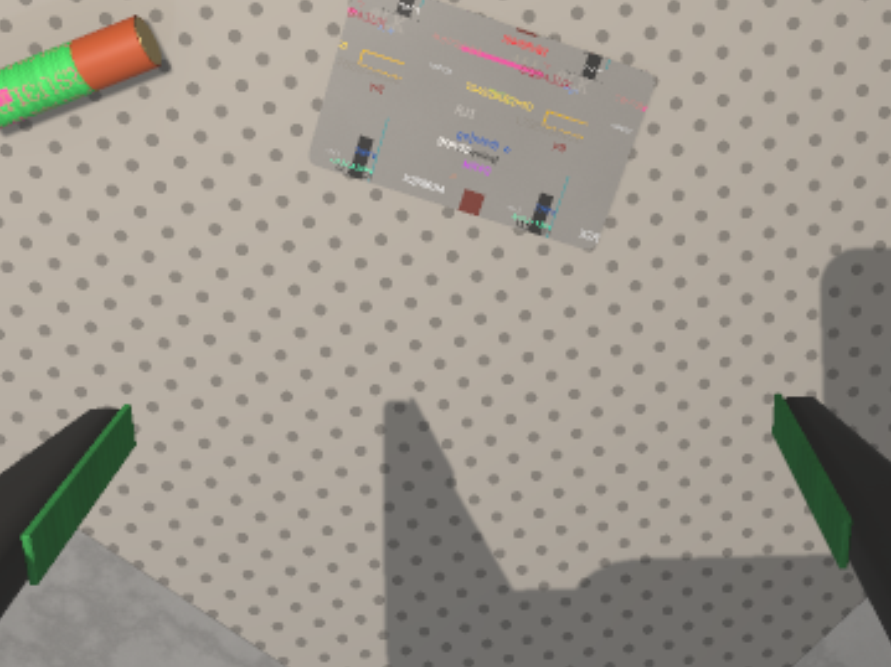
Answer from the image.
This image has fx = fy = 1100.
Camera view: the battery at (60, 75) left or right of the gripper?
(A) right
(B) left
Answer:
B
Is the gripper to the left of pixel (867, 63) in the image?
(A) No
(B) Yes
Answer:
B
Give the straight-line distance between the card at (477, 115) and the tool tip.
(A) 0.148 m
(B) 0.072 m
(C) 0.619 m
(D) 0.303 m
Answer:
A
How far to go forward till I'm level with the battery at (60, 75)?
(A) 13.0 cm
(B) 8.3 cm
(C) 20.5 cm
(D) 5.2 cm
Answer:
A
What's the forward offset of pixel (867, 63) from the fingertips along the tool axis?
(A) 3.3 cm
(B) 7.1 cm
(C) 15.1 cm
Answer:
C
